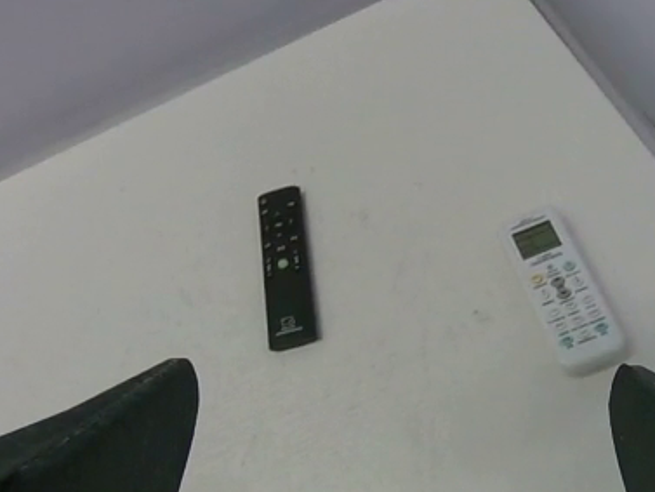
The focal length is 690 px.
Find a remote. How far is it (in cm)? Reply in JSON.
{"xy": [565, 294], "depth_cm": 48.2}
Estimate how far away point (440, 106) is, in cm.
62.0
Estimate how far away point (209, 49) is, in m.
0.723
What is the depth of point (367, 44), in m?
0.680
